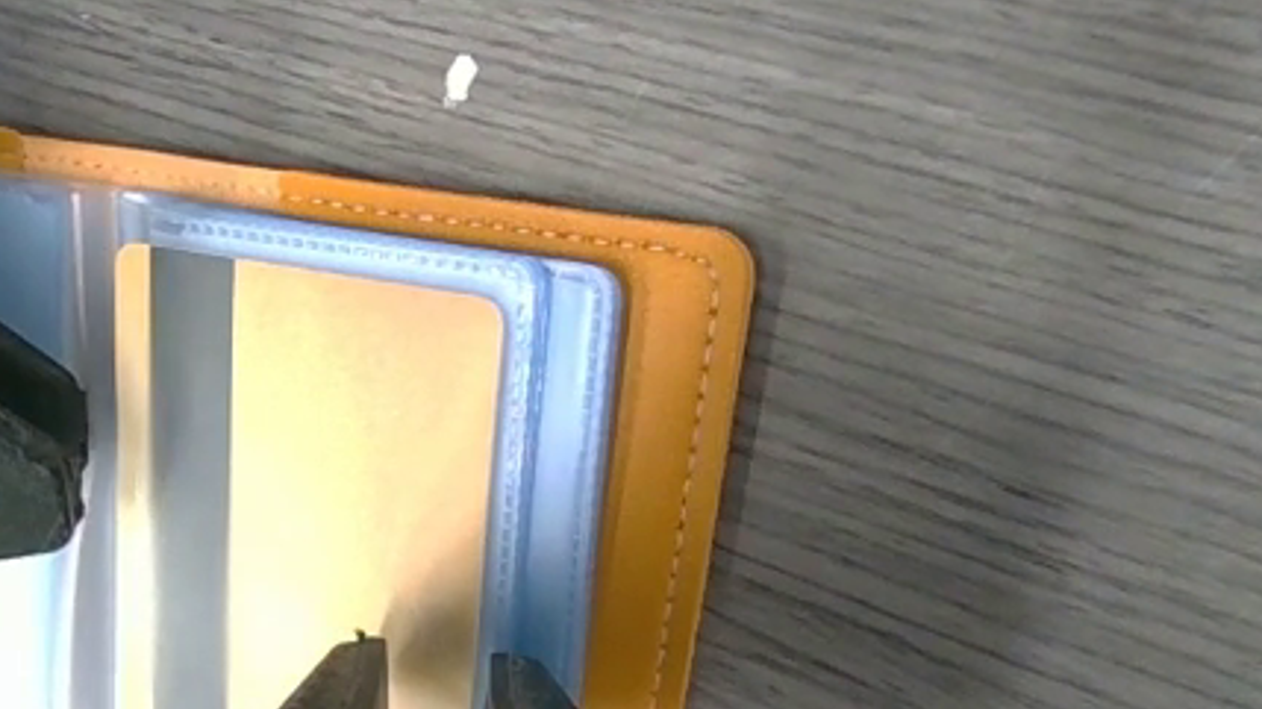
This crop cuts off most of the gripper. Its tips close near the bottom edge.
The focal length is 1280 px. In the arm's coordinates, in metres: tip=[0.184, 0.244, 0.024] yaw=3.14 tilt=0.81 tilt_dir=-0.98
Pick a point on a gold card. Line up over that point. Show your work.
Gold card: at (301, 378)
Going straight down, the gripper lands at: (449, 667)
Error right in the picture ≈ -0.019 m
Error up in the picture ≈ 0.034 m
Picture right, in the arm's axes = (cos(yaw), sin(yaw)) = (cos(3.14), sin(3.14)) = (-1.000, 0.002)
Picture up, in the arm's axes = (-sin(yaw), cos(yaw)) = (-0.002, -1.000)
Move = error right × picture right + error up × picture up = -0.019 × (-1.000, 0.002) + 0.034 × (-0.002, -1.000) = (0.019, -0.034) m
Goal = tip + move = (0.184, 0.244) + (0.019, -0.034) = (0.203, 0.210) m
Distance to move = √(0.019² + (-0.034)²) = 0.039 m
Lined up before moving (within 0.02 m)? 0.039 ≥ 0.02, so no
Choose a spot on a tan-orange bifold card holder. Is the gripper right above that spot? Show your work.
Tan-orange bifold card holder: at (681, 269)
Going straight down, the gripper lands at: (449, 667)
Error right in the picture ≈ 0.025 m
Error up in the picture ≈ 0.048 m
Picture right, in the arm's axes = (cos(yaw), sin(yaw)) = (cos(3.14), sin(3.14)) = (-1.000, 0.002)
Picture up, in the arm's axes = (-sin(yaw), cos(yaw)) = (-0.002, -1.000)
Move = error right × picture right + error up × picture up = 0.025 × (-1.000, 0.002) + 0.048 × (-0.002, -1.000) = (-0.025, -0.048) m
Goal = tip + move = (0.184, 0.244) + (-0.025, -0.048) = (0.159, 0.196) m
Distance to move = √((-0.025)² + (-0.048)²) = 0.054 m
Lined up (within 0.02 m)? 0.054 ≥ 0.02, so no
